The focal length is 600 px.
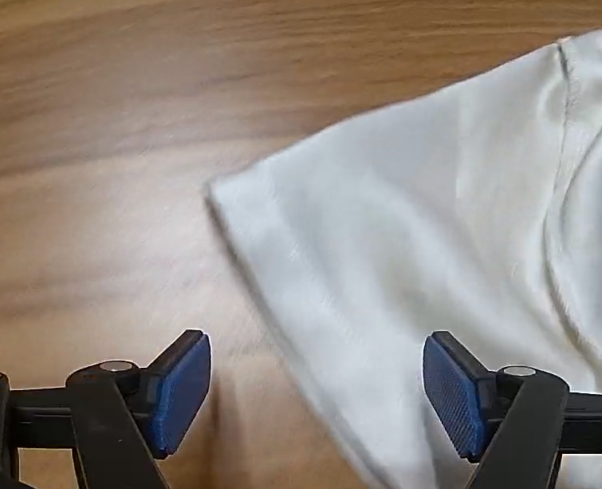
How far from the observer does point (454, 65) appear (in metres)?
0.242

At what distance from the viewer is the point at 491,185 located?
0.222 meters

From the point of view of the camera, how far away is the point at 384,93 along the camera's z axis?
23.6 centimetres

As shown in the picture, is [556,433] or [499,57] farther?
[499,57]

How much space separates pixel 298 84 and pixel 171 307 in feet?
0.336

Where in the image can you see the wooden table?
[6, 120]

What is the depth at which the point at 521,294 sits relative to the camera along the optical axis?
0.207 m

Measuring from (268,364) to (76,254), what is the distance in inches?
3.03

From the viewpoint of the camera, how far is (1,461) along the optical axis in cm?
7.1

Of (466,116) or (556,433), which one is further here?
(466,116)

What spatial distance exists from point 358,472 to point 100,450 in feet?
0.431

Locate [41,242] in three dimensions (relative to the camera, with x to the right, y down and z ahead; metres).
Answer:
(-0.094, 0.001, 0.202)

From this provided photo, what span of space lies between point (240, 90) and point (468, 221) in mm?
103

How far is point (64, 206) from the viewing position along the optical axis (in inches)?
8.14

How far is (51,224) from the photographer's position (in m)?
0.204

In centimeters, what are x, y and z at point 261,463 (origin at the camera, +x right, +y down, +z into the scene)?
(-1.3, 7.2, 18.7)

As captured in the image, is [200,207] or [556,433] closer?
[556,433]

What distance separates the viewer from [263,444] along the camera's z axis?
0.621ft
